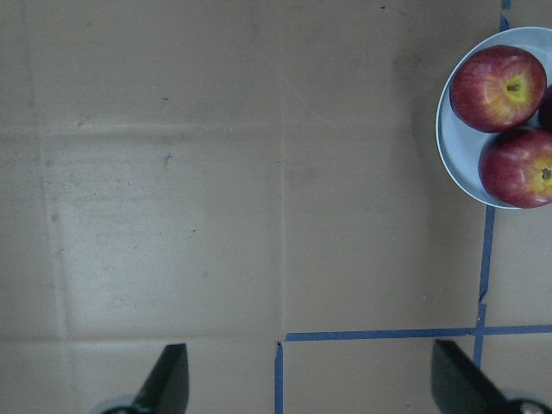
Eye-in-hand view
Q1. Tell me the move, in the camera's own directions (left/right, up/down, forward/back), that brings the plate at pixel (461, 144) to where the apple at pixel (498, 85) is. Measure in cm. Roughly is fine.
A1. 0 centimeters right, 4 centimeters up, 7 centimeters back

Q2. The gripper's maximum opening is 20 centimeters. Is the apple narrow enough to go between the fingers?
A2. yep

